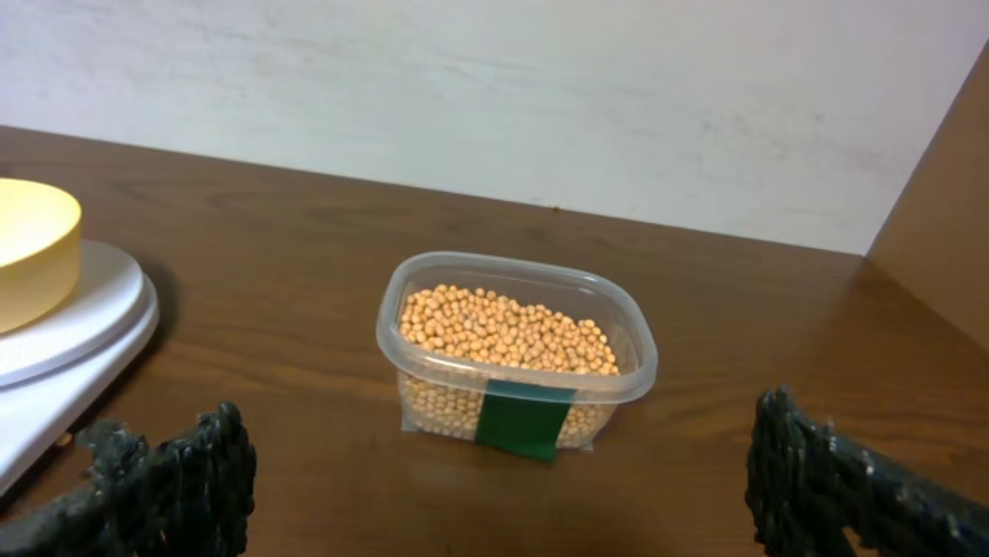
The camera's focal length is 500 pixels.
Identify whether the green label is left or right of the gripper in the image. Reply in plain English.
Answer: Horizontally, the green label is offset from the gripper to the right.
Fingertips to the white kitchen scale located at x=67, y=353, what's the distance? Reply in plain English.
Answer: The separation between the fingertips and the white kitchen scale measures 11.0 inches.
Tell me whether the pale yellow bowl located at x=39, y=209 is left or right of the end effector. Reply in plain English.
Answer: Aligning the TCP with the pale yellow bowl requires a shift to the left.
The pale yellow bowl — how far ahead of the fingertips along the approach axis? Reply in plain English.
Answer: To be level with the pale yellow bowl, the gripper must still advance 8.3 inches.
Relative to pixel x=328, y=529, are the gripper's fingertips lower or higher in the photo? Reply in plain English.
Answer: The gripper's fingertips are higher in the photo.
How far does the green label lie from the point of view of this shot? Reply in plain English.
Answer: The distance from the camera to the green label is 10.9 inches.
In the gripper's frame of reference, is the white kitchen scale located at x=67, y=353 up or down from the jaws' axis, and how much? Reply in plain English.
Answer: The gripper's vertical error to the white kitchen scale located at x=67, y=353, expressed in its own frame, is 3.0 inches down.
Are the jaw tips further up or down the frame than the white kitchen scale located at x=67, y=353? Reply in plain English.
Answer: The jaw tips are further down in the frame.
